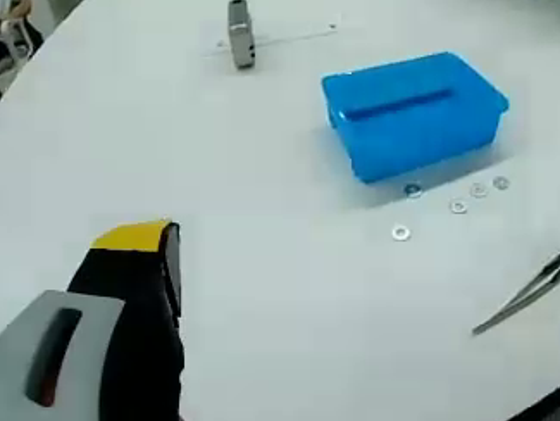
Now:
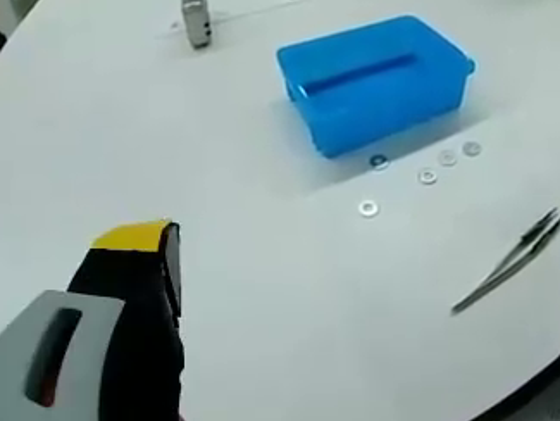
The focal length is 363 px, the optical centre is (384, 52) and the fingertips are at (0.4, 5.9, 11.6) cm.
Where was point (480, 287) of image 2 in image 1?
[501, 312]
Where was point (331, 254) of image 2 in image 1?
[362, 274]
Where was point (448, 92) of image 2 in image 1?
[483, 128]
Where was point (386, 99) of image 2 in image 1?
[424, 130]
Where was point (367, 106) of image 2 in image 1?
[406, 136]
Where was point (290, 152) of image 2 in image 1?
[328, 176]
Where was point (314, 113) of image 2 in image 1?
[354, 140]
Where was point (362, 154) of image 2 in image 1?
[398, 182]
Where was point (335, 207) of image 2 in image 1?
[368, 231]
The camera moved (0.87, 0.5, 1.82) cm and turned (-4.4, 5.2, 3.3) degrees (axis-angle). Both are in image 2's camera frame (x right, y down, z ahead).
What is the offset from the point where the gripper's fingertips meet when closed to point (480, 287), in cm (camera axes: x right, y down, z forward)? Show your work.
In image 1: (501, 312)
Lens distortion: too large to triangulate
Depth ≈ 20.9 cm
Right of the camera ≈ 6.7 cm
Down from the camera ≈ 16.4 cm
From the fingertips = (right, down, depth) - fingertips = (6.7, 16.4, 20.9) - (0.4, 5.9, 11.6) = (6.3, 10.5, 9.3) cm
Between the fingers? no
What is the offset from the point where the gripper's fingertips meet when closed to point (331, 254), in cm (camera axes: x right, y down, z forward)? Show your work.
In image 1: (362, 274)
Lens distortion: too large to triangulate
Depth ≈ 23.3 cm
Right of the camera ≈ -3.8 cm
Down from the camera ≈ 14.6 cm
From the fingertips = (right, down, depth) - fingertips = (-3.8, 14.6, 23.3) - (0.4, 5.9, 11.6) = (-4.2, 8.7, 11.7) cm
Between the fingers? no
